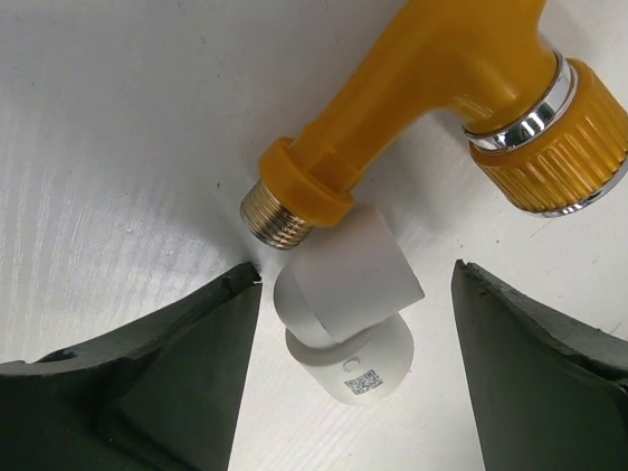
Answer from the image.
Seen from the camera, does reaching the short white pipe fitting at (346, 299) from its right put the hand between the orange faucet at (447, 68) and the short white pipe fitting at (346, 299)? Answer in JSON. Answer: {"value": "yes"}
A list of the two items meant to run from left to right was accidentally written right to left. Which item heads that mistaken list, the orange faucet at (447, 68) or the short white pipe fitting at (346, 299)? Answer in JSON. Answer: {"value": "the orange faucet"}
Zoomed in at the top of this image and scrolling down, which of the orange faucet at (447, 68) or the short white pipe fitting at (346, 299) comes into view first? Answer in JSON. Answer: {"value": "the orange faucet"}
